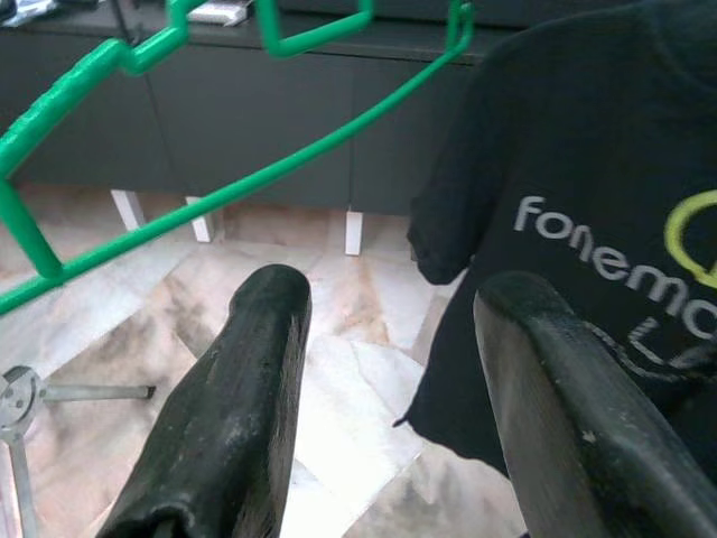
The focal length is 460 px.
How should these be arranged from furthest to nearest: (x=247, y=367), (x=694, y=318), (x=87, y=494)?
(x=87, y=494), (x=694, y=318), (x=247, y=367)

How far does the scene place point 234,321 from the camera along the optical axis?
0.078 meters

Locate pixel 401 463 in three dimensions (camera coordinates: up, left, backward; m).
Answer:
(-0.362, -0.069, -0.843)

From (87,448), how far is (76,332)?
11.61 inches

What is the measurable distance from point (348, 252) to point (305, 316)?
1127mm

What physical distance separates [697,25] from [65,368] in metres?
1.131

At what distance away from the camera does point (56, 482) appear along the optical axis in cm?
80.2

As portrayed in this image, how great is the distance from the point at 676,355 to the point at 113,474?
0.885 m

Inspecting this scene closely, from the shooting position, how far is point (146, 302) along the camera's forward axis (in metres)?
1.094

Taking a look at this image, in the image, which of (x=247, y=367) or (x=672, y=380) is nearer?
(x=247, y=367)

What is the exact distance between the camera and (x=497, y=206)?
42.9 cm

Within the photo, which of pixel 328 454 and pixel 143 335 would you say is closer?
pixel 328 454

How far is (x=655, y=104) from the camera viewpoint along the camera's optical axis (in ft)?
0.959

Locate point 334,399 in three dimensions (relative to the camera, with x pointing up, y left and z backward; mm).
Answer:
(-269, 60, -929)

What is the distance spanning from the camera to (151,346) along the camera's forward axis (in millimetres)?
1004

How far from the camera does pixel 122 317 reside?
1.058 meters

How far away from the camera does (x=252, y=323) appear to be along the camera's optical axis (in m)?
0.075
